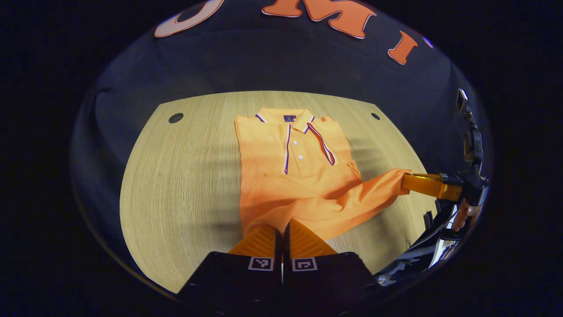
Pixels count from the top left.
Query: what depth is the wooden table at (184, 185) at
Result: 24.0 cm
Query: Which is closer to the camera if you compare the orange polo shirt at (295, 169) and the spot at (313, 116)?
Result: the orange polo shirt at (295, 169)
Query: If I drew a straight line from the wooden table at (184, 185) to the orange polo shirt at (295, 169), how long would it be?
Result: 24.3 cm
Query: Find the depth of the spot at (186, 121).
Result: 35.5 cm
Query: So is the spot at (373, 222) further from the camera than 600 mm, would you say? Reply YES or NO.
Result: NO
